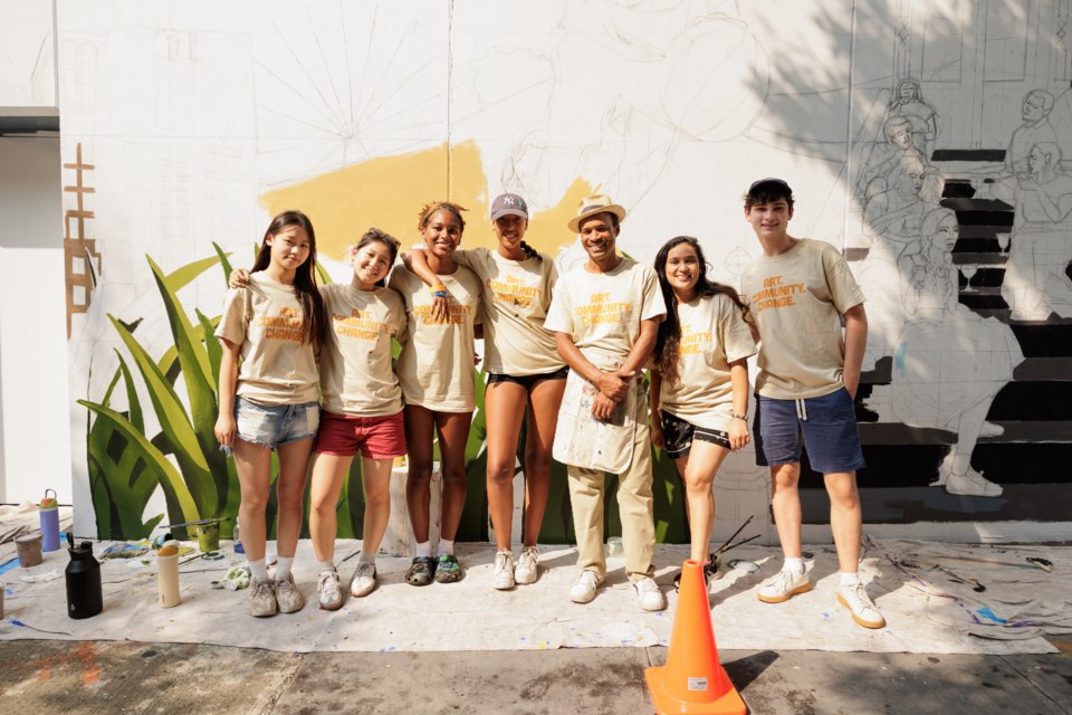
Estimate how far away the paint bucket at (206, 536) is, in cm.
391.8
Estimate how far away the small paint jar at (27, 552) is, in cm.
371.1
